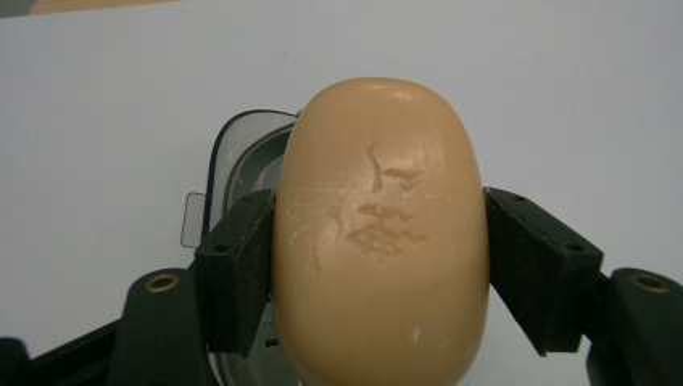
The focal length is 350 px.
Can you see a grey dish? Reply YES or NO.
YES
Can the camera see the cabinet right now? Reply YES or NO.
NO
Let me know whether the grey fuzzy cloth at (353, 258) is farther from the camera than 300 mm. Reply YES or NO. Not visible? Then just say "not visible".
not visible
Locate the tan soap bar and estimate the distance from the camera (millimeters). Not visible? Then just say "not visible".
(379, 234), 76 mm
